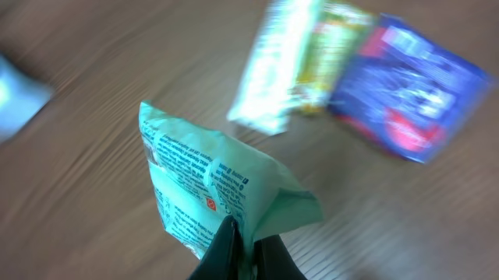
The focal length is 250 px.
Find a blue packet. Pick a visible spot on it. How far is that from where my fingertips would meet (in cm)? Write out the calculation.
Where the fingertips would meet: pixel (246, 231), depth ≈ 9.5 cm
Blue packet: pixel (409, 92), depth ≈ 26.6 cm
Forward = object depth − fingertip depth = 26.6 − 9.5 = 17.1 cm
Right of the fingertips ≈ 17.2 cm
Down from the fingertips ≈ -8.4 cm
Total distance = √(forward² + right² + down²) = √(17.1² + 17.2² + (-8.4)²) = 25.7 cm
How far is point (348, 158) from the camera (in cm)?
33.2
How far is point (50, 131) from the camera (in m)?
0.393
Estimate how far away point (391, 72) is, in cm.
26.6
